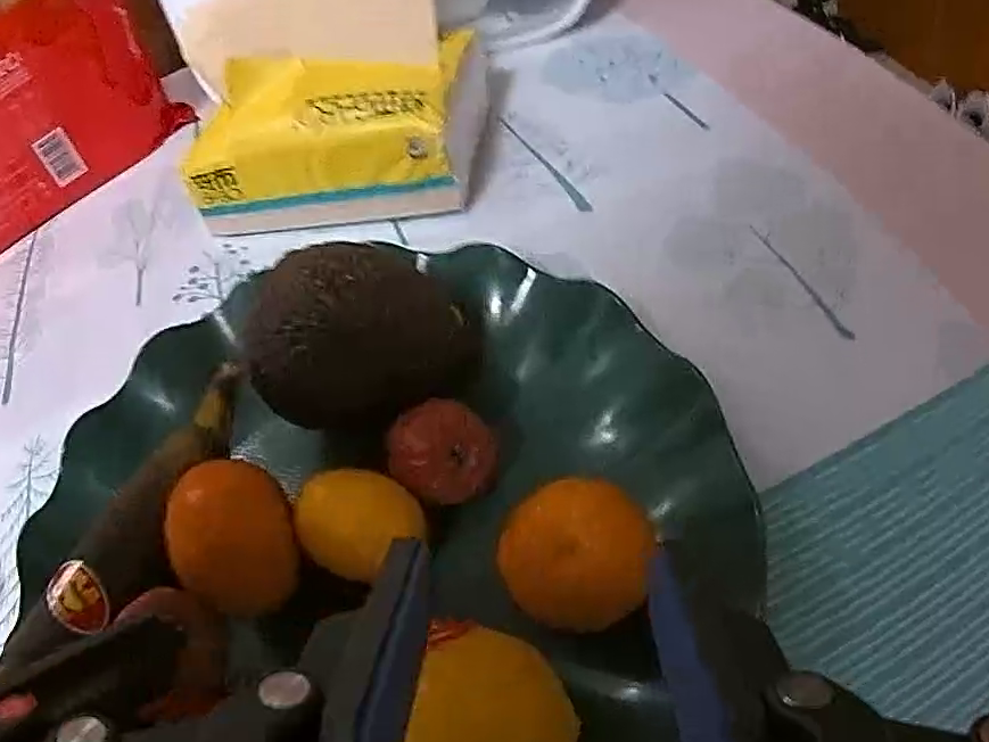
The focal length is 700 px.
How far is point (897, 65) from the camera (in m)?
1.63
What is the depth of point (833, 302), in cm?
24.4
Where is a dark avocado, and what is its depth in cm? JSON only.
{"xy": [351, 335], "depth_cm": 19.4}
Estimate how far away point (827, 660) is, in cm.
16.9
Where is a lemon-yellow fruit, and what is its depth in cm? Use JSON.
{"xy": [351, 514], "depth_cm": 17.3}
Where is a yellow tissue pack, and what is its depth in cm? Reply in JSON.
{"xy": [306, 145], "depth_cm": 27.1}
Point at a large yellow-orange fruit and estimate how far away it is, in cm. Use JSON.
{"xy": [489, 740], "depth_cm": 12.6}
